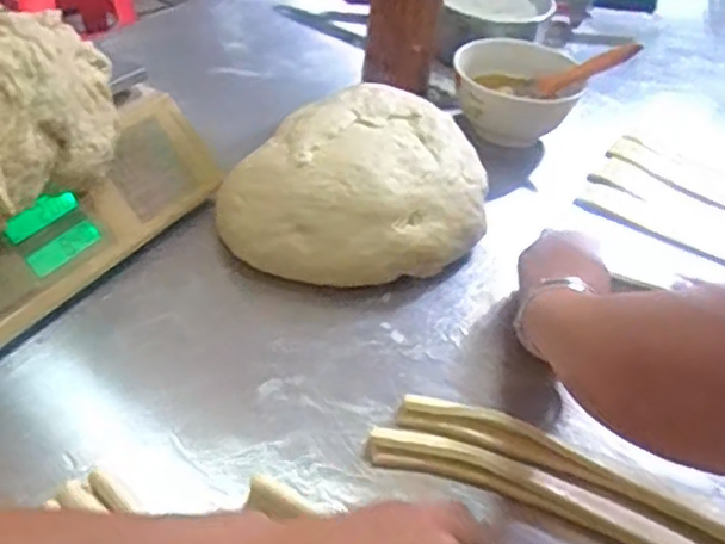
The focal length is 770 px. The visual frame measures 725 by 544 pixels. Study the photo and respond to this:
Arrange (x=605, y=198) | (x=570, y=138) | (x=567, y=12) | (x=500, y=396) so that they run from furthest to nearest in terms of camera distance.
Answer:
(x=567, y=12) → (x=570, y=138) → (x=605, y=198) → (x=500, y=396)

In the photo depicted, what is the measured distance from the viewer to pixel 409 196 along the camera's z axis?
0.666 meters

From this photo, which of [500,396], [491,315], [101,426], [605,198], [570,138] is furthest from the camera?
[570,138]

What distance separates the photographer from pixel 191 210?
72.0 cm

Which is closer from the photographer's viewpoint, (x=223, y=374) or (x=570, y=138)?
(x=223, y=374)

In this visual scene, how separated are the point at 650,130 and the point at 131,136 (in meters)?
0.620

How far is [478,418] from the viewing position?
0.565 metres

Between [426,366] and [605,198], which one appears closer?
[426,366]

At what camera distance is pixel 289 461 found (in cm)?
53.4

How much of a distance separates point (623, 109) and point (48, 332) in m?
0.750

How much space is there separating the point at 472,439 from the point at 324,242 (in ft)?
0.678

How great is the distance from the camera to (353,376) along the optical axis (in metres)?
0.601

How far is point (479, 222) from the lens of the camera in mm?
706

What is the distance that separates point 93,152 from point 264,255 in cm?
16.0

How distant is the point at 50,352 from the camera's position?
0.592 meters

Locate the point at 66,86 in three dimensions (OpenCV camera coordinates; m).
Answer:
(-0.225, -0.141, 0.583)

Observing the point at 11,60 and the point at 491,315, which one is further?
the point at 491,315

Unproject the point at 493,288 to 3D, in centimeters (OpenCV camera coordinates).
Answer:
(11.9, 1.5, 70.0)

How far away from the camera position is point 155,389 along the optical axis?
0.566 metres

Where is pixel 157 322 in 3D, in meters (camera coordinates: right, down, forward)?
(-0.166, 0.041, 0.623)

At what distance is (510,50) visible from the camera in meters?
0.942

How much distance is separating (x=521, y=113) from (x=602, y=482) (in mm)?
455

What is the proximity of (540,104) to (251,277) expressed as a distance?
39.5cm
